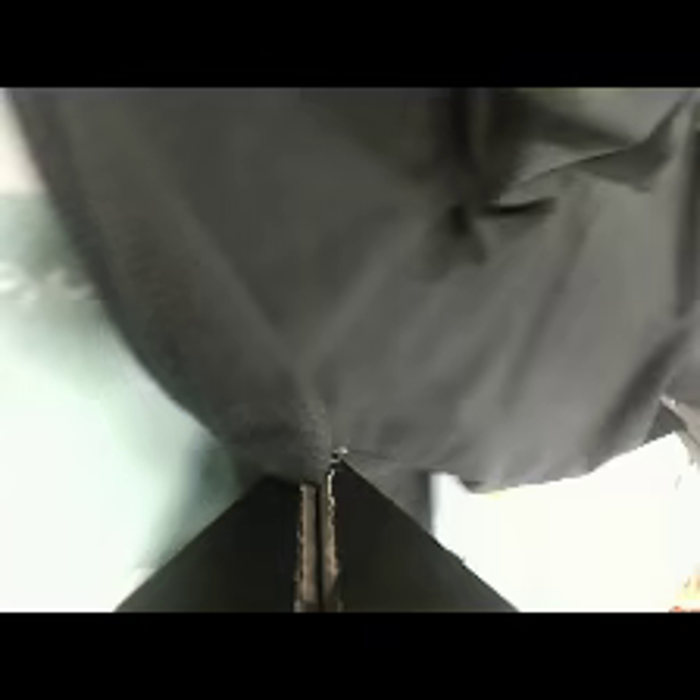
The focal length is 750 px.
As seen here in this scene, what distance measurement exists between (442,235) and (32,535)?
0.496 ft

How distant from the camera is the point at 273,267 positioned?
0.19 m

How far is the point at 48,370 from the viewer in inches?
6.68

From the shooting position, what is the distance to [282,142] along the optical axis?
0.18m

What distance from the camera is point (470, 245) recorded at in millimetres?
260

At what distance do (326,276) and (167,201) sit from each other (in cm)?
5.8

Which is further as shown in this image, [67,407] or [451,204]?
[451,204]

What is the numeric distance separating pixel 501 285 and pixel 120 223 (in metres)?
0.17

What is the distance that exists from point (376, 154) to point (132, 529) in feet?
0.40

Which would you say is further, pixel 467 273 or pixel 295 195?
pixel 467 273

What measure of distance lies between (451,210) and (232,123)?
97 mm

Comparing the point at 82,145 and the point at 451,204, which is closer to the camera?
the point at 82,145

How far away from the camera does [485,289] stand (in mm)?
279

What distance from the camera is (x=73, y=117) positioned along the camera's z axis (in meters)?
0.14

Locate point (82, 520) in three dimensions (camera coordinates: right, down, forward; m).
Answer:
(-0.062, 0.040, 0.191)

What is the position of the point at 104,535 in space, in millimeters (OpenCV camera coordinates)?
(-59, 46, 198)

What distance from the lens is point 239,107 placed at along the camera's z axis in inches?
6.67

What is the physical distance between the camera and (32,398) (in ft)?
0.56

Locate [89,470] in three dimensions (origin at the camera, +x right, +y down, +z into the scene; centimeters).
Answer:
(-5.9, 2.7, 18.7)

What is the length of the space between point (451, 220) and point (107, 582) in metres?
0.15

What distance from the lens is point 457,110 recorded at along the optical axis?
0.22 metres
